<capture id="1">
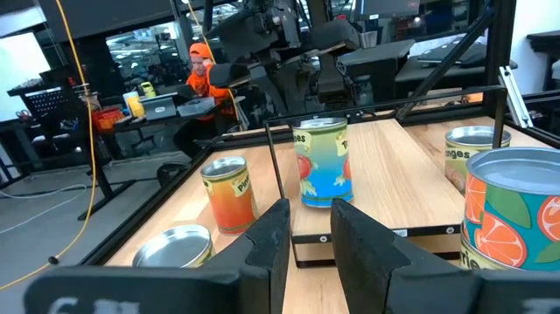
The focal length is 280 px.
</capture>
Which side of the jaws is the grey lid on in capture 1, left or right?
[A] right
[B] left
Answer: A
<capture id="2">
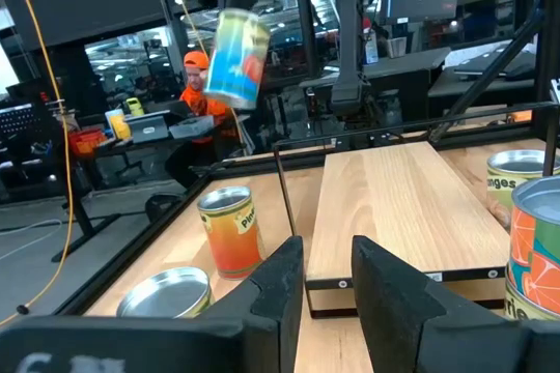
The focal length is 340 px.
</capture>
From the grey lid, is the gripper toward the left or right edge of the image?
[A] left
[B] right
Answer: B
